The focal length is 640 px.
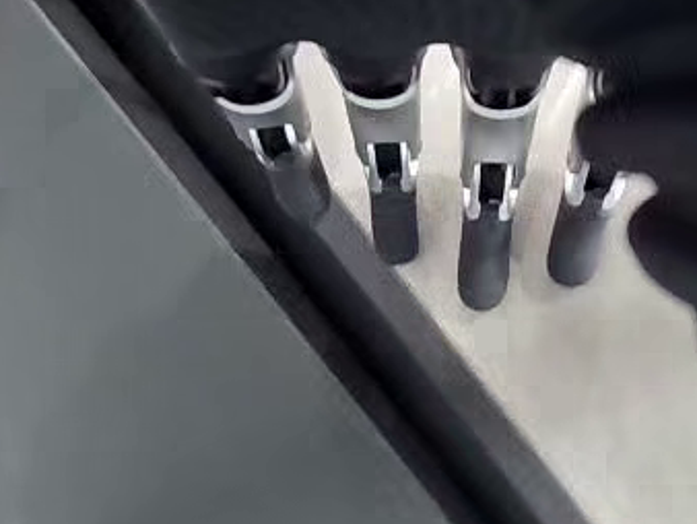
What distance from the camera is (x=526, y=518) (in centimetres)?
18.0

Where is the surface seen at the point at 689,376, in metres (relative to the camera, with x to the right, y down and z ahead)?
(0.105, 0.035, 0.182)

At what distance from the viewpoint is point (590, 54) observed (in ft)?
0.208

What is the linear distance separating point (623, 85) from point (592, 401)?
0.528 ft

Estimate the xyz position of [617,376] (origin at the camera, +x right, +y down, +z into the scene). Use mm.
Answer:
(86, 37, 194)

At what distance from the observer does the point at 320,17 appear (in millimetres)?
78

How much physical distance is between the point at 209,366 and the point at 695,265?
0.612 ft

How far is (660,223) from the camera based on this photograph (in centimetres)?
6.5

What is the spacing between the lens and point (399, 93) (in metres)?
0.133

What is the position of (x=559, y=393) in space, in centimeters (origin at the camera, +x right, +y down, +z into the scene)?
(7.0, 4.4, 20.4)

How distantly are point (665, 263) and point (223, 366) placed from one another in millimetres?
177

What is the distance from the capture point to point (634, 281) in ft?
0.607

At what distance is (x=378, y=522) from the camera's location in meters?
0.202

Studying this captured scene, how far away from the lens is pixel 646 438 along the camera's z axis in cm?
19.3

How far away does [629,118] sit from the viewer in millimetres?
60
